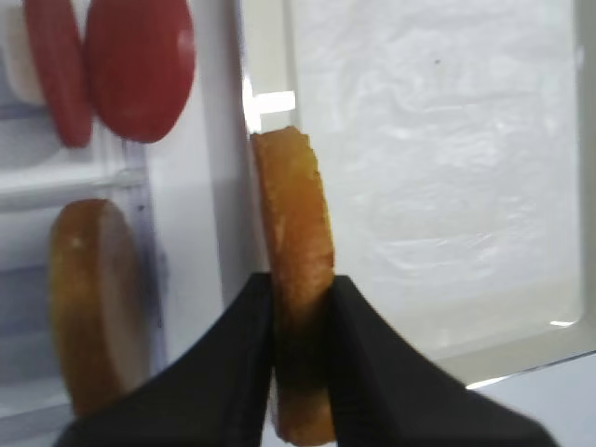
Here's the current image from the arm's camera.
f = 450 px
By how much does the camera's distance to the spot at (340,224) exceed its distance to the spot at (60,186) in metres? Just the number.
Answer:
0.041
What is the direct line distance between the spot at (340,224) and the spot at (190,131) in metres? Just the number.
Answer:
0.107
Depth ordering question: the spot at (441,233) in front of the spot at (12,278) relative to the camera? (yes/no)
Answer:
no
